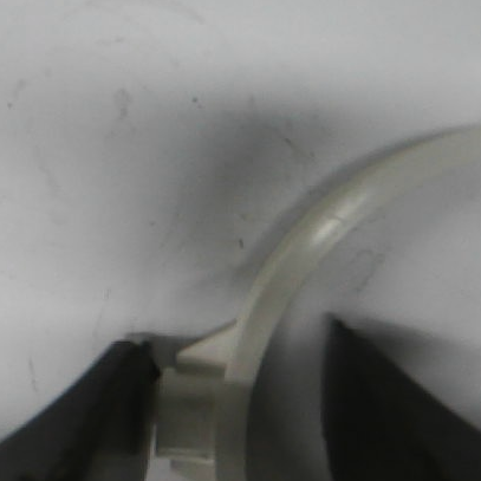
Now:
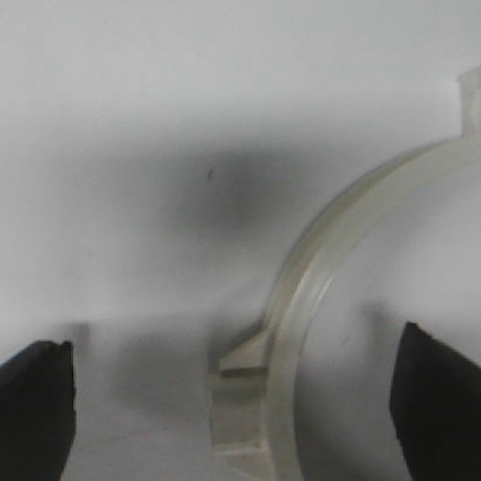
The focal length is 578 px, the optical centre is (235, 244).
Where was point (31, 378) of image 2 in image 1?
on the gripper
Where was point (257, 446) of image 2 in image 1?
moved
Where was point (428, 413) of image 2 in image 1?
on the gripper
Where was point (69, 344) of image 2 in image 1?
on the gripper
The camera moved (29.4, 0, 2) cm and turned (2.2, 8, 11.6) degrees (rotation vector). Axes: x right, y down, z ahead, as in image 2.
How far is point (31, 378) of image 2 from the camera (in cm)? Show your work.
Match in image 1: it moves with the camera, so can't triangulate
Estimated depth: about 9.8 cm
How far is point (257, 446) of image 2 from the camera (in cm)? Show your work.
Match in image 1: it moved, so can't triangulate
Estimated depth: about 12.1 cm
